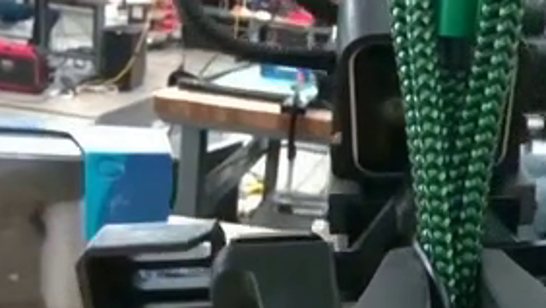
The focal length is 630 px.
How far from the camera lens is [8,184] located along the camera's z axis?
1.287ft

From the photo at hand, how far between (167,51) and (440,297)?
5242mm

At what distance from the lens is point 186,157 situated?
5.150ft

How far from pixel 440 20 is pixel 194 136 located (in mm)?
1476

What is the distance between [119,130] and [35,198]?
0.063 metres

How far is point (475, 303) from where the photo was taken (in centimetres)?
8.8

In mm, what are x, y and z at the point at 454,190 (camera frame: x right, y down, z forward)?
(28, 6, 93)

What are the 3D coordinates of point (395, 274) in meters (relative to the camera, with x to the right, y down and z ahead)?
(0.019, 0.018, 0.093)

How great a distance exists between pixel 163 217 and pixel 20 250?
84 mm

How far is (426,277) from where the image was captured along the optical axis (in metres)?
0.091

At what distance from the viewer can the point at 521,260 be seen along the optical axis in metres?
0.150

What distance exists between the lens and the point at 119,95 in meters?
4.465

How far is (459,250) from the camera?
0.092m

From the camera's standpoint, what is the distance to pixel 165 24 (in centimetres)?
502.1

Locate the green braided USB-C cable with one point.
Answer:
(452,74)
